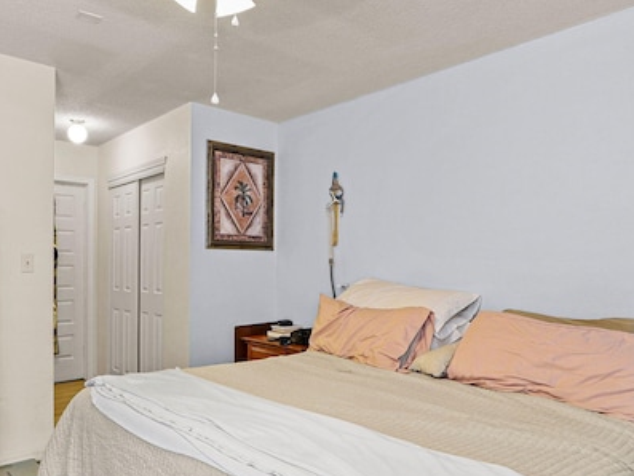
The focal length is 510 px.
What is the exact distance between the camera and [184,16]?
2.51 metres

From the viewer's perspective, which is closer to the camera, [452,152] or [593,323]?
[593,323]

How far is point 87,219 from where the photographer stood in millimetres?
5030

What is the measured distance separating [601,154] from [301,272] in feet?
7.07

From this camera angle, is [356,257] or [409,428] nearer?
[409,428]

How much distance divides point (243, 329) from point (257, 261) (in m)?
0.58

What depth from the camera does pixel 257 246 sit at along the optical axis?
4173mm

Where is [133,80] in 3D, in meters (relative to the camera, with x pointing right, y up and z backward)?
(-1.22, 1.04, -3.33)

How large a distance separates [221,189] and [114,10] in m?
1.71

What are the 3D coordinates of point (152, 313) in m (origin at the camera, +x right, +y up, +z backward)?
(-1.42, -0.65, -4.20)

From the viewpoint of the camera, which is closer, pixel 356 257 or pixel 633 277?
pixel 633 277

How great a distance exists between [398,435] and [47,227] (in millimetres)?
2488

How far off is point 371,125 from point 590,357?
6.99 feet

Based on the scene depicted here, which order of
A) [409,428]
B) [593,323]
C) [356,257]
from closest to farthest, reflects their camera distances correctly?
[409,428], [593,323], [356,257]

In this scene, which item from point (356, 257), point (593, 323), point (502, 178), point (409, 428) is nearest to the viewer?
point (409, 428)

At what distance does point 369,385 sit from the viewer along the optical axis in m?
2.36

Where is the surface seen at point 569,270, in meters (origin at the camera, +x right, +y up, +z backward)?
(1.27, -0.18, -2.78)

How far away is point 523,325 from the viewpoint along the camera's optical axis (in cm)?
250

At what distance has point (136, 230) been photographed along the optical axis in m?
4.52

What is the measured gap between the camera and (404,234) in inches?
138

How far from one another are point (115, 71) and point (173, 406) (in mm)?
2294

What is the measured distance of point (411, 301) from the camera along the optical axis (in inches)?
120

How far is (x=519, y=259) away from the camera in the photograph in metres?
2.96
